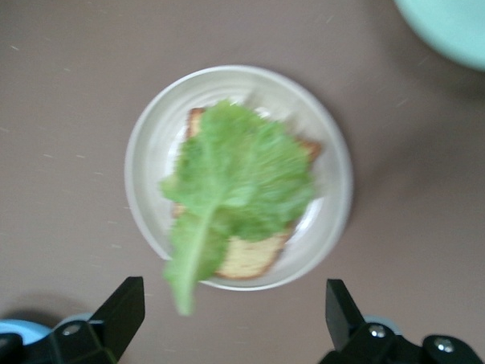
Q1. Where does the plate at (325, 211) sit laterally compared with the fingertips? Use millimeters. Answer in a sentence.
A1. The side-to-side move that centers the gripper on the plate at (325, 211) is 69 millimeters to the right.

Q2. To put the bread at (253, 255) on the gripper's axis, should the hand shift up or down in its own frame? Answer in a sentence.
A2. For pointing at the bread at (253, 255), the required vertical shift in gripper coordinates is down.

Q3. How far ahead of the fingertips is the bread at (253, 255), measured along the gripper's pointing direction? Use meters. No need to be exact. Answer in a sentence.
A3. Measured along the approach axis, the fingertips are short of the bread at (253, 255) by 0.11 meters.

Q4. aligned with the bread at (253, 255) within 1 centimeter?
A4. No.

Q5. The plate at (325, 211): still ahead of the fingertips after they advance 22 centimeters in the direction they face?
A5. No.

